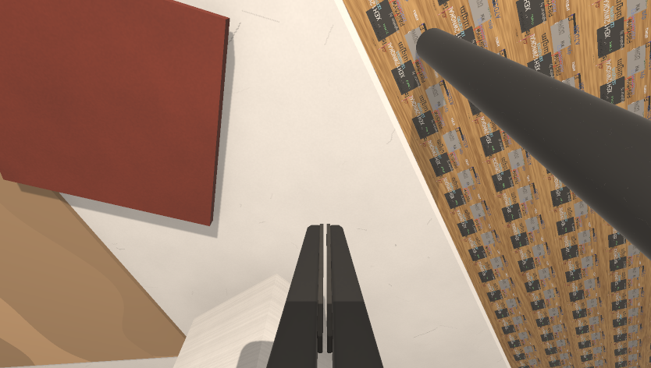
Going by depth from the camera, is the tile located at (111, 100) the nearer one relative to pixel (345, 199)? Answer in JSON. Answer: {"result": true}
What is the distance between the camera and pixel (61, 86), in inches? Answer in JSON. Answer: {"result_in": 3.8}
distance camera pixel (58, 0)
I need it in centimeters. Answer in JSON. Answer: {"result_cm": 8.3}
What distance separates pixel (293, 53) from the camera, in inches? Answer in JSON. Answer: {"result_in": 3.7}
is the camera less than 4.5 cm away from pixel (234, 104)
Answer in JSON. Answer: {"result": false}
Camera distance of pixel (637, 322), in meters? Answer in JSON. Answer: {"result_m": 1.642}
